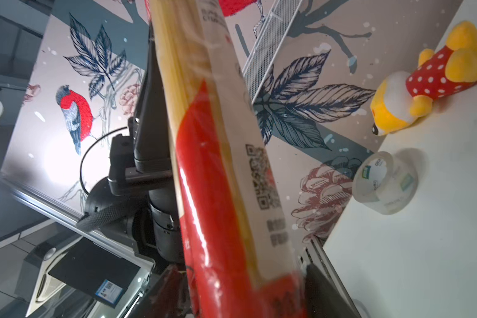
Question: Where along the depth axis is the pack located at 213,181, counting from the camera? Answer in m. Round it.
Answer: 0.07m

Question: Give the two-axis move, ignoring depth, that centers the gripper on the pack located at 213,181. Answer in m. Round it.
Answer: 0.01m to the left and 0.05m up

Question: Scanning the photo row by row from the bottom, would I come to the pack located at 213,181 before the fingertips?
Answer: no

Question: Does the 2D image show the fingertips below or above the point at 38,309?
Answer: above

